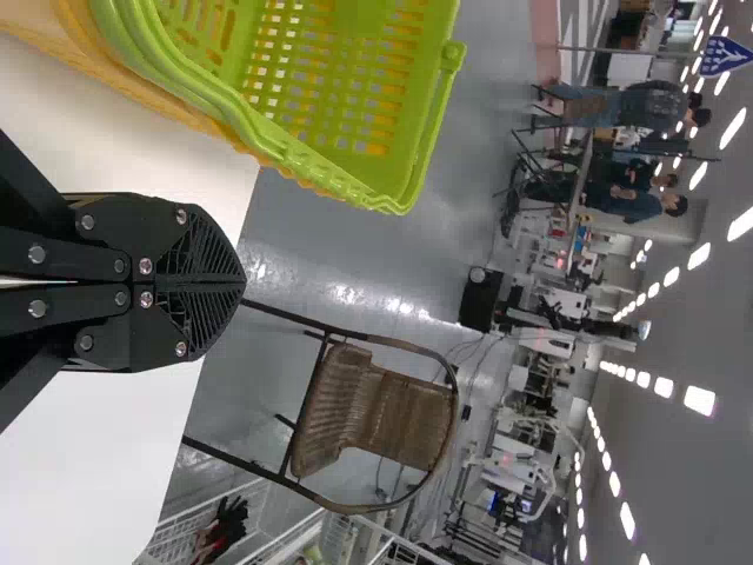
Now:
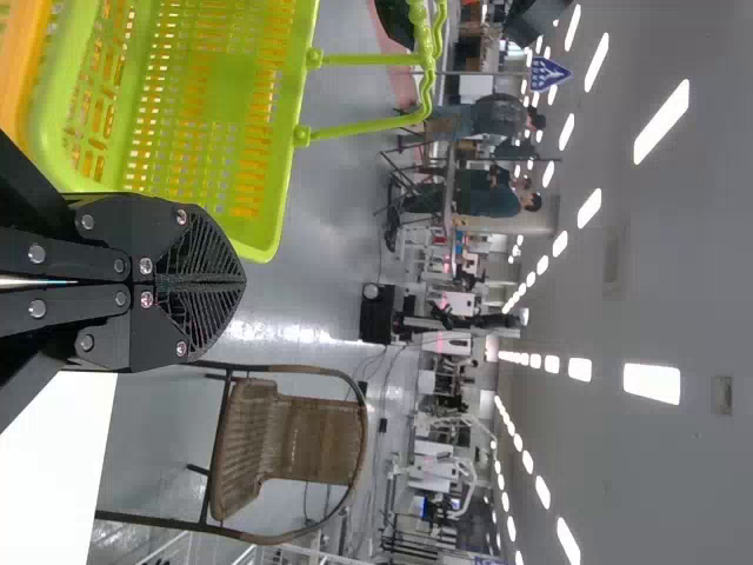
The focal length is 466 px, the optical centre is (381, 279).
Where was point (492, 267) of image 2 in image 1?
[610, 270]
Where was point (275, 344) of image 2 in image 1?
[375, 313]
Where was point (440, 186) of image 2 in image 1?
[571, 175]
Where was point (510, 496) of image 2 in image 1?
[586, 513]
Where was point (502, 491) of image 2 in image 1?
[579, 506]
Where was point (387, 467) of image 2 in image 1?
[463, 455]
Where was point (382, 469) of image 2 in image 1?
[459, 456]
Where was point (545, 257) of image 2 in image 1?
[676, 268]
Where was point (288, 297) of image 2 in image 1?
[394, 268]
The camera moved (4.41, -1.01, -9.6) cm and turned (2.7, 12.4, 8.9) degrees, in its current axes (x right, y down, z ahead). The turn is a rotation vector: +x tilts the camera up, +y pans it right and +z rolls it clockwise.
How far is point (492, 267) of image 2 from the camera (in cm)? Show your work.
Same point in image 1: (610, 270)
Lens distortion: small
Without the rotation = (610, 270) rotated by (-2.7, -12.4, -8.9) degrees = (493, 267)
Disparity in x = 493 - 492 = 1 px, too small to triangulate
Depth by eye ~ 789.4 cm
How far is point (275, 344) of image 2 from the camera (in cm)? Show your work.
Same point in image 1: (375, 313)
Lens distortion: small
Without the rotation = (375, 313) rotated by (-2.7, -12.4, -8.9) degrees = (280, 345)
Disparity in x = 280 - 275 = 5 px, too small to triangulate
Depth by eye ~ 268.9 cm
